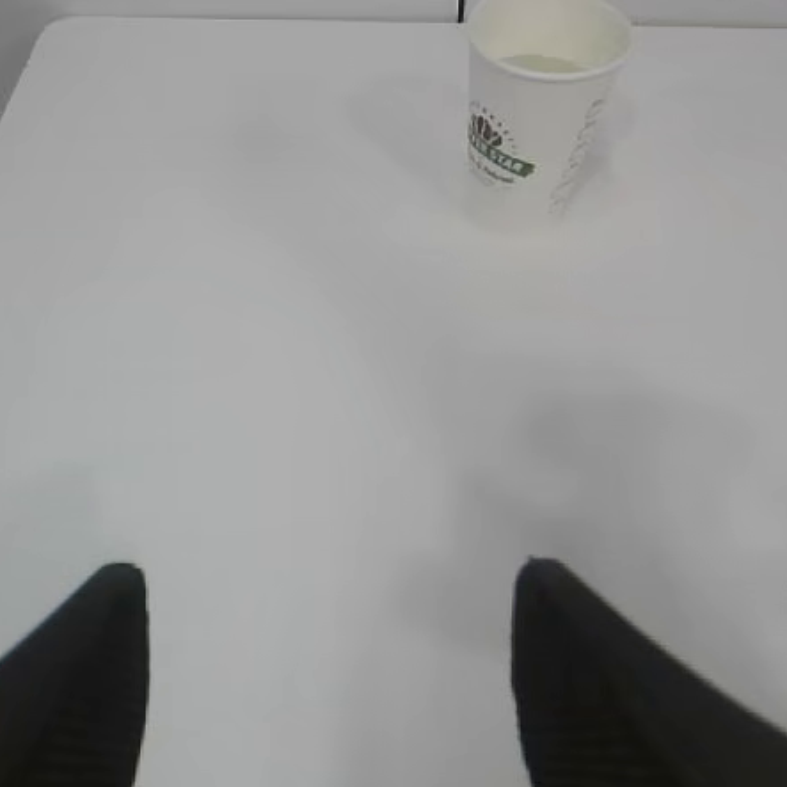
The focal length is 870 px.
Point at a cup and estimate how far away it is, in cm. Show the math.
Pixel: (546, 107)
Edges: (468, 109), (601, 109)
Apparent size = 601 - 468 = 133 px
True size ≈ 6.9 cm
Depth = focal length · true size / apparent size = 870 · 6.9 / 133 = 45.1 cm
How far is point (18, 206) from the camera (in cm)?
54.7
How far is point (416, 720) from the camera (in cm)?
34.4
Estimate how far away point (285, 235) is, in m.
0.53
